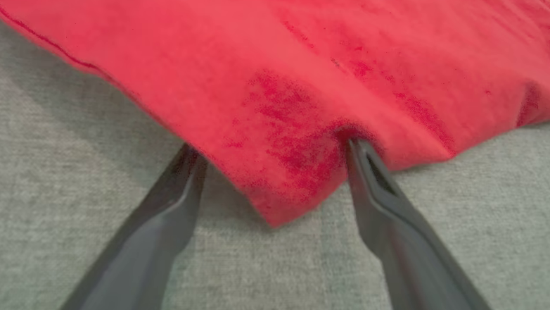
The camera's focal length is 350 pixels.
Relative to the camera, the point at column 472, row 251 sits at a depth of 0.13 m.
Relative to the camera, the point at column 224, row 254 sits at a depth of 0.10 m.
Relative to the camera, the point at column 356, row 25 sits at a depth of 0.14 m.
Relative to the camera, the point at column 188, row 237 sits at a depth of 0.08 m.
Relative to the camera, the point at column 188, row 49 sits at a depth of 0.09 m.
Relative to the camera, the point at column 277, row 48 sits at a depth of 0.11 m.
